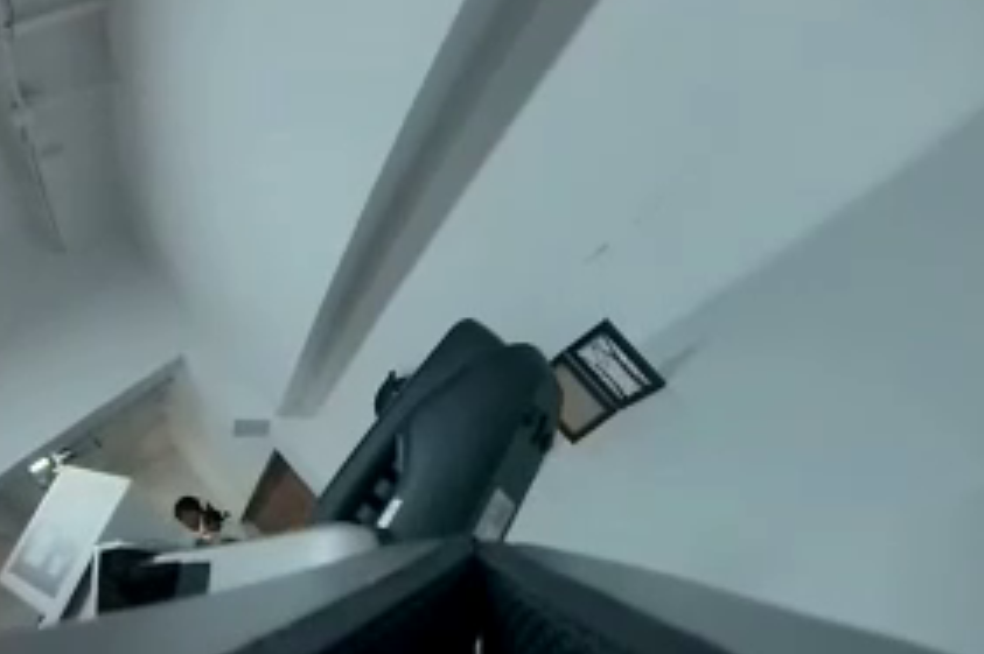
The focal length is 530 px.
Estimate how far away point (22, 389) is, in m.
2.062
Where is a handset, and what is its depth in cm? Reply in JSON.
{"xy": [446, 424], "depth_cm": 19.4}
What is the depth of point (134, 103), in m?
1.770
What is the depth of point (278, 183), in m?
1.418
